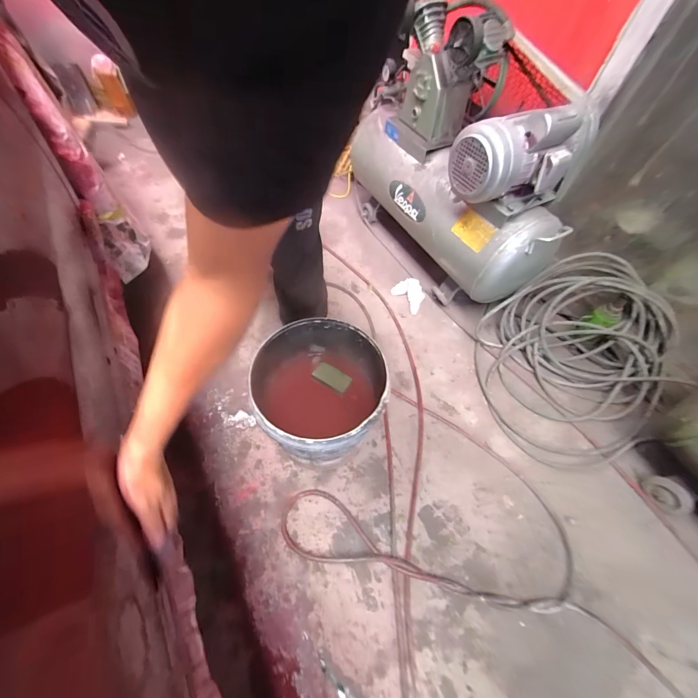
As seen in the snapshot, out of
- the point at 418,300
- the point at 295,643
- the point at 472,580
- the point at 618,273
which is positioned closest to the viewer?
the point at 295,643

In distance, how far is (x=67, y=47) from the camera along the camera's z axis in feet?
5.58

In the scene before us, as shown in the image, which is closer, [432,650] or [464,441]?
[432,650]

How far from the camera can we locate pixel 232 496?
32.89 inches

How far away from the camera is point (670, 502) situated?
2.754ft

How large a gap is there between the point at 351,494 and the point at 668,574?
0.80 meters

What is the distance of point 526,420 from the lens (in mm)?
1008

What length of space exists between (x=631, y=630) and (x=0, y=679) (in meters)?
1.20

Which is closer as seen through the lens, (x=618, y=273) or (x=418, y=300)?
(x=618, y=273)

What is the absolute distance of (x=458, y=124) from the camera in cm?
109.4

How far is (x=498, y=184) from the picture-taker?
78.3 cm

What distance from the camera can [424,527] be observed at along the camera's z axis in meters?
0.83

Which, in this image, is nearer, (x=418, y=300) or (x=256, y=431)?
(x=256, y=431)

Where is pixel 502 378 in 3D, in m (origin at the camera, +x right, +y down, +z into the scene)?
(0.551, 0.106, 1.095)

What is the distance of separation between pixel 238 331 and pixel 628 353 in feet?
4.01

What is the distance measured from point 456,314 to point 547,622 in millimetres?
929

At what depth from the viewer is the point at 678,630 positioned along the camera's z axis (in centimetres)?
70.8

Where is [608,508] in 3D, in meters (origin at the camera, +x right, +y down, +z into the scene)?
(0.715, 0.440, 0.842)

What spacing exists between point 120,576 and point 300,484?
42.3 cm

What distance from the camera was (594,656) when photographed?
28.73 inches

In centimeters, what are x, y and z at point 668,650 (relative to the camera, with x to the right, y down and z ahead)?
(73.3, 69.2, 70.2)

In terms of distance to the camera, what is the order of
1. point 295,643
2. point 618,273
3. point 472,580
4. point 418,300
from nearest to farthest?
point 295,643 < point 472,580 < point 618,273 < point 418,300

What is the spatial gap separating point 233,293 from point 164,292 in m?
1.18
